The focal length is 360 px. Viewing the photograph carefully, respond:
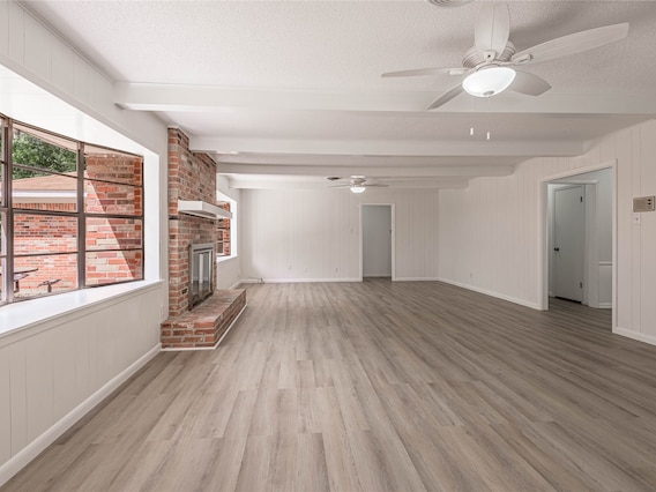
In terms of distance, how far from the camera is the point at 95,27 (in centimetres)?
217

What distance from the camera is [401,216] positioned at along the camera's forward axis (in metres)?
9.94

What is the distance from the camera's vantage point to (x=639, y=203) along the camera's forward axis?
4.18 meters

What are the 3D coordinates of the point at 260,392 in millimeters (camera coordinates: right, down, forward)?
(-529, 1149, 2846)

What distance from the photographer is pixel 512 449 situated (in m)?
2.03

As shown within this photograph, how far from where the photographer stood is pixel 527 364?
3409 mm

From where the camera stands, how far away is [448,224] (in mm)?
9405

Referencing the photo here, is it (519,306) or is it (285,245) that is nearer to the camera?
(519,306)

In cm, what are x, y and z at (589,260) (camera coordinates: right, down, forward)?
(461, 25, 630)

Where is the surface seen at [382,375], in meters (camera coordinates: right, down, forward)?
(0.48, 1.14, 3.16)

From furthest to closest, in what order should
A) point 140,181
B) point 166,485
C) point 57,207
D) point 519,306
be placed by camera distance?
1. point 519,306
2. point 140,181
3. point 57,207
4. point 166,485

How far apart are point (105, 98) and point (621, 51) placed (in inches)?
148

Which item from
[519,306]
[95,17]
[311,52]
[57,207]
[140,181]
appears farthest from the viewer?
[519,306]

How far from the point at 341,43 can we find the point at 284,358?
2.81m

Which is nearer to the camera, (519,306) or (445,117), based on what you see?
(445,117)

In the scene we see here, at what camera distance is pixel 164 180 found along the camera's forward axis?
155 inches

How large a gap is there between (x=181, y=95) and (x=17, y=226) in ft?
5.05

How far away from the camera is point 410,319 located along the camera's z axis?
5.32 meters

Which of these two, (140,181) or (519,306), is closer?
(140,181)

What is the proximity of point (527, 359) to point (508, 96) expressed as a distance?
2.49 metres

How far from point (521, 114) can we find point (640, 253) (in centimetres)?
246

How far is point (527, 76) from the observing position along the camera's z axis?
2167 mm

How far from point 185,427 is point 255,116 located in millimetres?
2926
